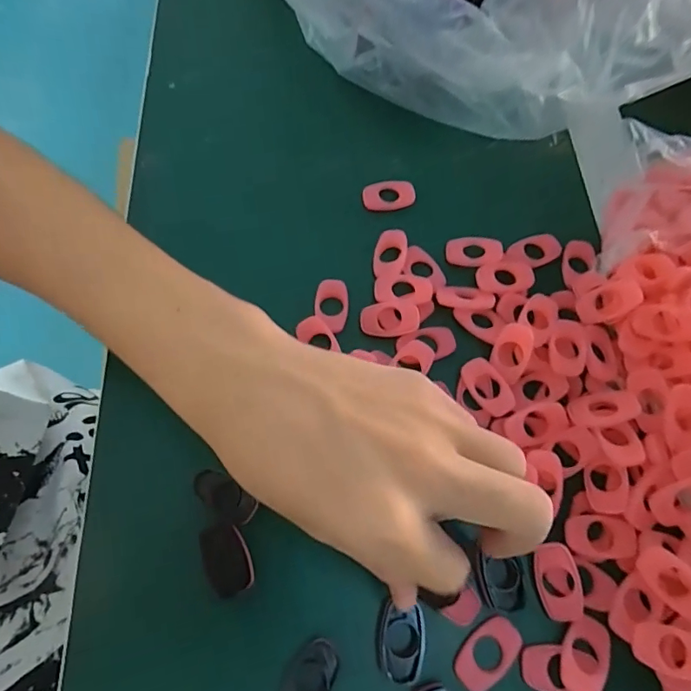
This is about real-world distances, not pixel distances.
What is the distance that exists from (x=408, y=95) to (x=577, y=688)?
33.8 centimetres

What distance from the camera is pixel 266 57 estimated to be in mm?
363

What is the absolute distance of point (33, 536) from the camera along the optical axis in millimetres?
332

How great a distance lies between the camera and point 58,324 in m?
0.42

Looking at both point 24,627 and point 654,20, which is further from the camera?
point 24,627

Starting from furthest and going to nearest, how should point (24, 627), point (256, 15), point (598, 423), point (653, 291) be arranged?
point (256, 15)
point (24, 627)
point (653, 291)
point (598, 423)

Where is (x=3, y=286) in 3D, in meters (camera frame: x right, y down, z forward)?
(-0.280, -0.048, 0.397)

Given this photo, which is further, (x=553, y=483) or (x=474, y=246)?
(x=474, y=246)

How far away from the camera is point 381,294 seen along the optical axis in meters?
0.27

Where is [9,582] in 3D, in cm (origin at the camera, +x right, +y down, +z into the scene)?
(-21.1, 14.9, 30.5)

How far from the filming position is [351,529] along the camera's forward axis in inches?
5.82

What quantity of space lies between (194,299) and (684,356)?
0.24m

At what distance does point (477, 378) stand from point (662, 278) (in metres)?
0.12

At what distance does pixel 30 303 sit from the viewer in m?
0.41

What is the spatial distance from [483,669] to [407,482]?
0.414ft

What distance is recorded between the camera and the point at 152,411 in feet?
0.81

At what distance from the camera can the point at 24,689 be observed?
0.27 meters

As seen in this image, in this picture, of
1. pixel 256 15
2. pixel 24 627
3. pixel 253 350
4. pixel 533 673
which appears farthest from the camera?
pixel 256 15

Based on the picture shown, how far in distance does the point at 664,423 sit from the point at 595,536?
0.07m

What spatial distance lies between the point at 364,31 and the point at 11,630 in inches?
16.55

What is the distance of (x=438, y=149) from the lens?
347 mm

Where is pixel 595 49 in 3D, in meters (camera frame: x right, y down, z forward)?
(0.131, -0.155, 0.255)

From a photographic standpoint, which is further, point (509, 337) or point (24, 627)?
point (24, 627)
